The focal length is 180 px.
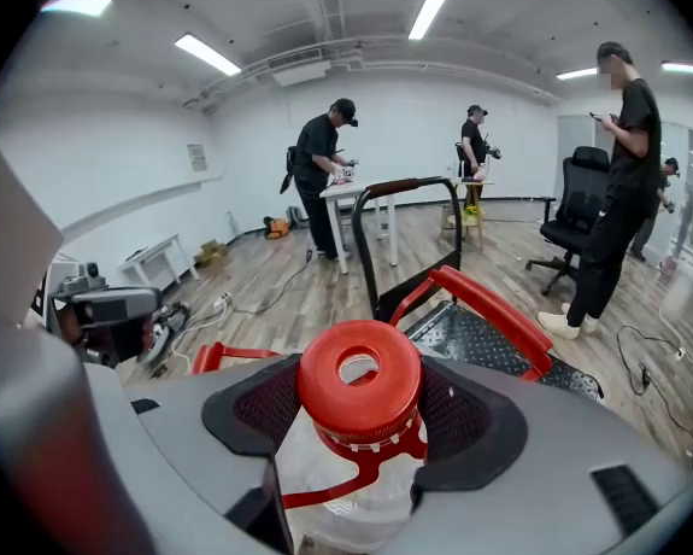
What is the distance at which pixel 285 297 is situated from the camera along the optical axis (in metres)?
1.567

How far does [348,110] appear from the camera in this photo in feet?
3.855

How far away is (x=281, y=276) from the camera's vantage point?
1907mm

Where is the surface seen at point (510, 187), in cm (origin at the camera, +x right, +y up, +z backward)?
(382.5, 209.1, -302.8)

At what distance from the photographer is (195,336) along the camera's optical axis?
4.281 feet

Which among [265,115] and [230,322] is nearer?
[230,322]

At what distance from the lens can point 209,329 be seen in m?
1.350

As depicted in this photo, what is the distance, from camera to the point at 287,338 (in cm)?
116.0

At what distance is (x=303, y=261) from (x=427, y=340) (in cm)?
171.2

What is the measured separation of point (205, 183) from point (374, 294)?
419.8 cm

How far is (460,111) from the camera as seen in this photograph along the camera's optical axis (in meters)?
2.378

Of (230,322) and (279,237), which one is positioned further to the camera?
(279,237)

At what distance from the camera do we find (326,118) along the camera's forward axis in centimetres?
124.0

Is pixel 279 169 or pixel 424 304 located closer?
pixel 424 304

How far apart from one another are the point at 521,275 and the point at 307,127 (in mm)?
2201

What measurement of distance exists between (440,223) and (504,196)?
8.665ft

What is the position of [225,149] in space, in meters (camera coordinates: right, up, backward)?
(-2.624, 2.691, -3.008)

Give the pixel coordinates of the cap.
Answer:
[360, 379]
